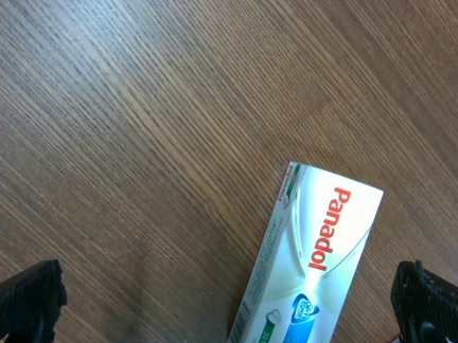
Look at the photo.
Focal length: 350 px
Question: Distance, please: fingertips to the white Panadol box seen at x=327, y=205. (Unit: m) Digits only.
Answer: 0.109

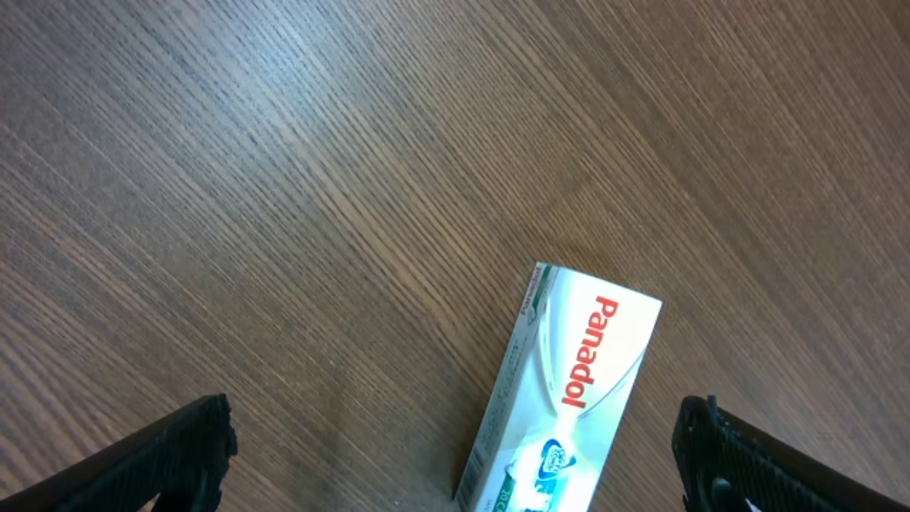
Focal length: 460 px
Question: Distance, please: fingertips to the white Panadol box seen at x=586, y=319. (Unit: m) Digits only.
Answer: 0.110

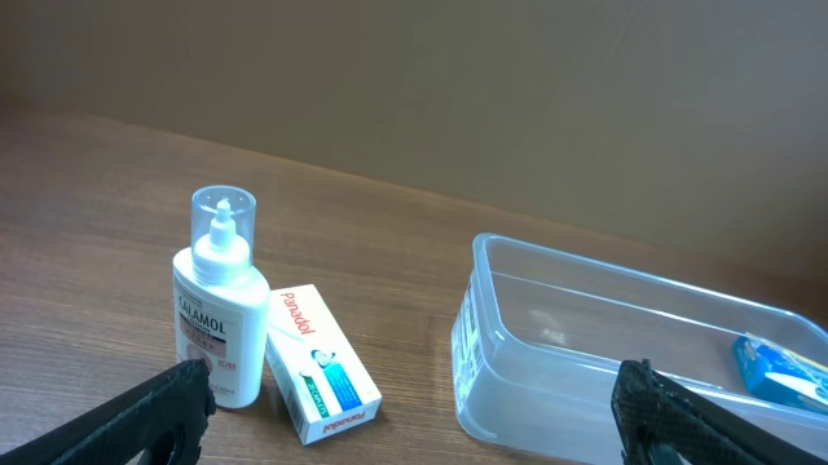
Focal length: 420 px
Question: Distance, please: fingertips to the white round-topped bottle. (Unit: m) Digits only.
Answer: 0.155

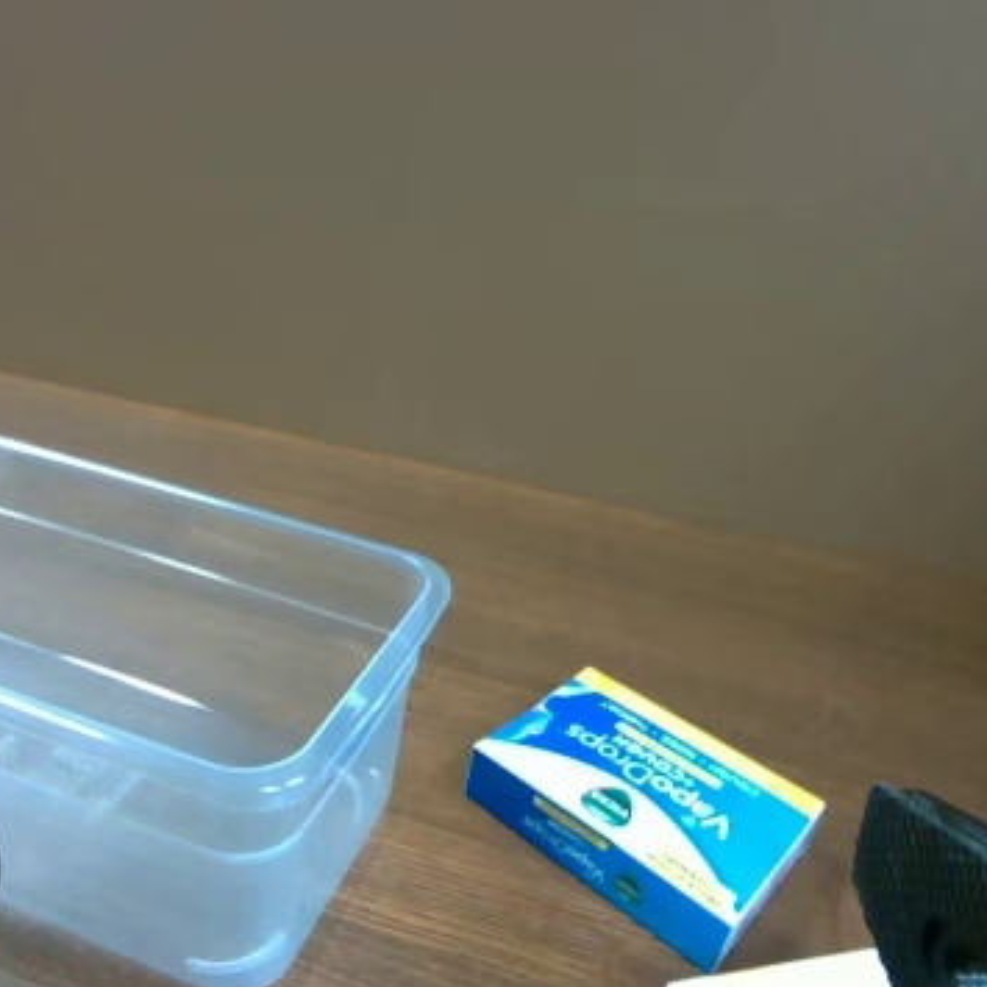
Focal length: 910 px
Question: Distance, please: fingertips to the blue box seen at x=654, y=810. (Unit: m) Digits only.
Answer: 0.259

